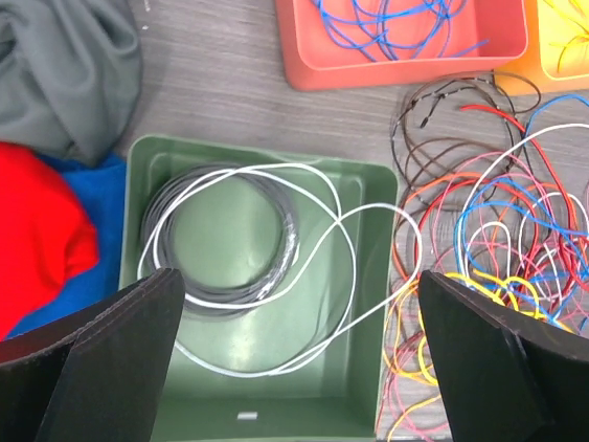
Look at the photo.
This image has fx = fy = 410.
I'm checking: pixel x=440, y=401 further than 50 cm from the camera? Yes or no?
No
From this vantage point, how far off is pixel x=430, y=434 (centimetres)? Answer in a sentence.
Pixel x=430, y=434 appears at a camera distance of 36.8 cm.
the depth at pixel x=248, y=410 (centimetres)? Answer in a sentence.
From where the picture was taken, pixel x=248, y=410 is about 31.1 cm away.
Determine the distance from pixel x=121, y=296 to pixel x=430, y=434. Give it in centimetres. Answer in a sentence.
Pixel x=121, y=296 and pixel x=430, y=434 sit about 35.5 cm from each other.
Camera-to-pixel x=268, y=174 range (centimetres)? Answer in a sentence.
From where the picture was taken, pixel x=268, y=174 is about 31.9 cm away.
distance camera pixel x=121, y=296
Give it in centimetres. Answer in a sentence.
Along the camera's viewing axis, pixel x=121, y=296 is 11.1 cm out.
